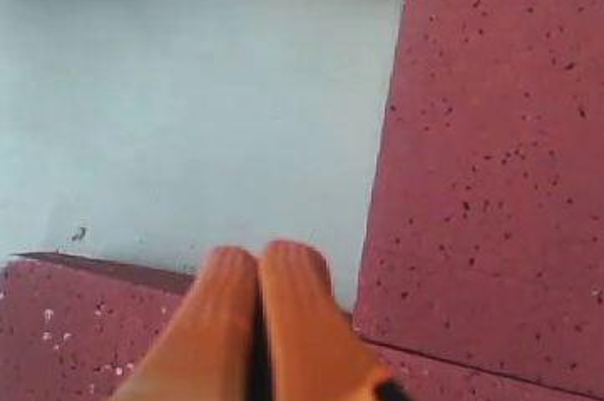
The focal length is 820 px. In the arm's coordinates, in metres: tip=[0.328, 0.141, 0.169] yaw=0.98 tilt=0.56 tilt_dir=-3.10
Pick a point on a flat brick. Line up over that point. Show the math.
Flat brick: pixel (586, 174)
Going straight down, the gripper lands at: (412, 232)
Gap right in the picture ≈ 0.049 m
Gap up in the picture ≈ 0.018 m
Picture right, in the arm's axes = (cos(yaw), sin(yaw)) = (cos(0.98), sin(0.98)) = (0.557, 0.830)
Picture up, in the arm's axes = (-sin(yaw), cos(yaw)) = (-0.830, 0.557)
Move = gap right · picture right + gap up · picture up = 0.049 · (0.557, 0.830) + 0.018 · (-0.830, 0.557) = (0.012, 0.051) m
Target = tip + move = (0.328, 0.141) + (0.012, 0.051) = (0.340, 0.192) m
Distance to move = √(0.012² + 0.051²) = 0.052 m
Lined up already (within 0.02 m)? 0.052 ≥ 0.02, so no
